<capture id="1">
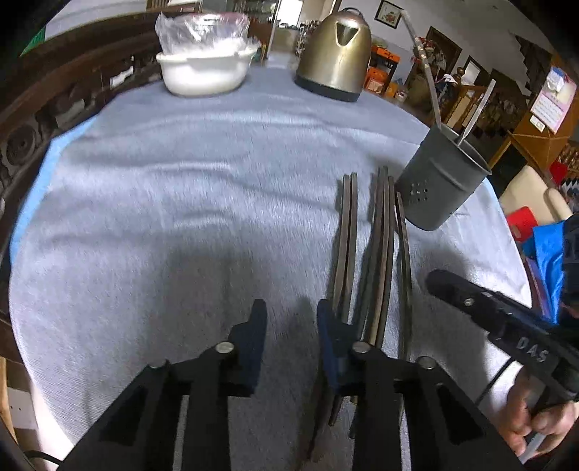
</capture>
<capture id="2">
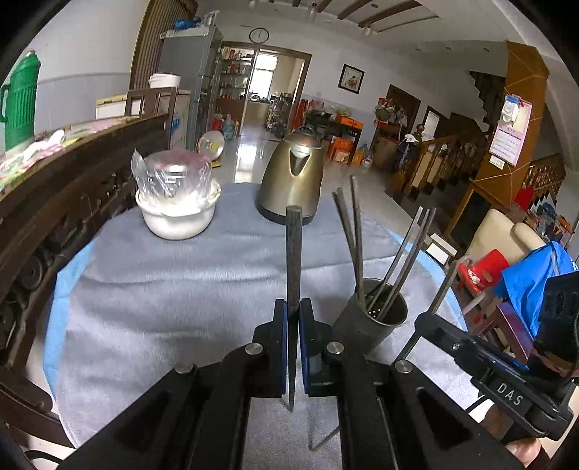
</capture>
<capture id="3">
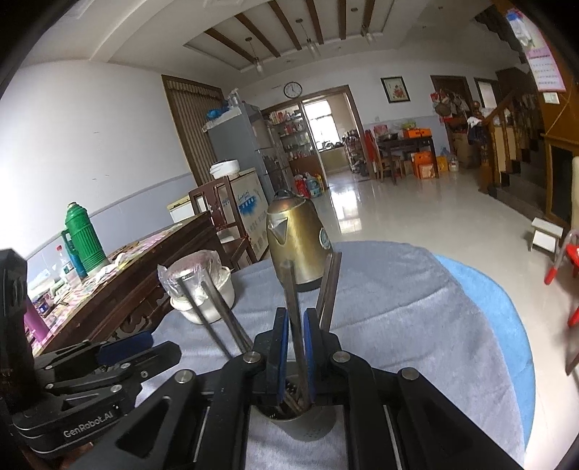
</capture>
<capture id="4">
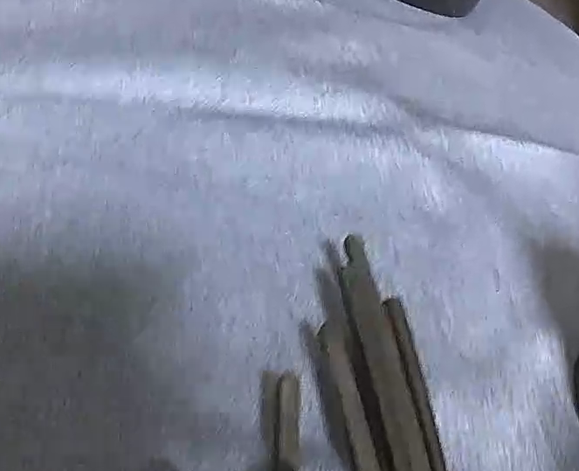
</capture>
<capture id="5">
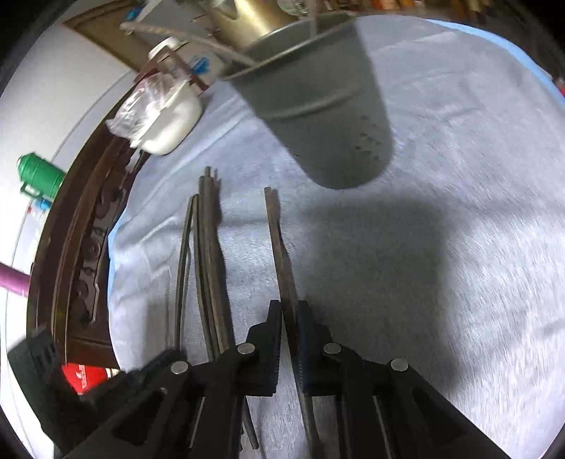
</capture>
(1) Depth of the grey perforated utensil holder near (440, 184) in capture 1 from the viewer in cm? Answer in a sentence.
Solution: The camera is 16.4 cm from the grey perforated utensil holder near (440, 184) in capture 1.
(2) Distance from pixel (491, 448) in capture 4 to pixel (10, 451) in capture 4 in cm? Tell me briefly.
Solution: About 15.2 cm apart.
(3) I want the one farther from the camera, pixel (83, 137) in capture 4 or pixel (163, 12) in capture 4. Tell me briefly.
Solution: Farther: pixel (163, 12) in capture 4
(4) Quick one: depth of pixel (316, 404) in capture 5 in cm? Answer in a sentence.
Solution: I'd estimate 10.3 cm.
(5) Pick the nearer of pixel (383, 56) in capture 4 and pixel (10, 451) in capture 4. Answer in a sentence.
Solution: Pixel (10, 451) in capture 4 is closest.
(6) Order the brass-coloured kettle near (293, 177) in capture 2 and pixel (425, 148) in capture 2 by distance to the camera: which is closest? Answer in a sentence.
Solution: The brass-coloured kettle near (293, 177) in capture 2 is closer.
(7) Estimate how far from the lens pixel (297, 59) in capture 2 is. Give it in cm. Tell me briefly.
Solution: Roughly 323.5 cm from the viewpoint.
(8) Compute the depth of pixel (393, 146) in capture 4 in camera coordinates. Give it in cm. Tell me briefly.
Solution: Around 24.3 cm.
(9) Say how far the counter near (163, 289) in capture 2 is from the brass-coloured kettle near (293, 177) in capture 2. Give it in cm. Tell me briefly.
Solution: Straight line: 34.6 cm.
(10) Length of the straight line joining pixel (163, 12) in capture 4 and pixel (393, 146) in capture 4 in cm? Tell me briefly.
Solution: About 13.4 cm.
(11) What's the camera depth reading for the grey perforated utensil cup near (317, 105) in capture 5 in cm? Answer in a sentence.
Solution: It's about 7.9 cm away.
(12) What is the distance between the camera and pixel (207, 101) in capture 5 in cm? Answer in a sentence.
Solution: That's 39.2 cm.
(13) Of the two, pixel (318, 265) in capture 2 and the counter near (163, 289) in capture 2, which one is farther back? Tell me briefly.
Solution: Looks like pixel (318, 265) in capture 2.
